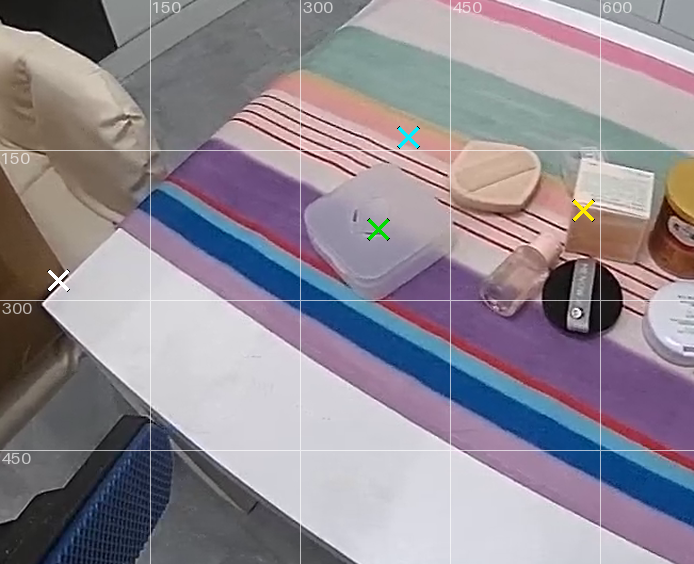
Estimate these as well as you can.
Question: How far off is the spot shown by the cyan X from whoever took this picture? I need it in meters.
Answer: about 0.521 m

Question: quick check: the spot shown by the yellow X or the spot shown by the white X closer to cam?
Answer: the spot shown by the yellow X

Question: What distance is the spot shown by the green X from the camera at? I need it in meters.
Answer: about 0.436 m

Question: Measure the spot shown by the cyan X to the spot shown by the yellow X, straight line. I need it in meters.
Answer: about 0.174 m

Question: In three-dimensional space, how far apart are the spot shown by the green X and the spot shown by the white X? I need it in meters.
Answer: about 0.256 m

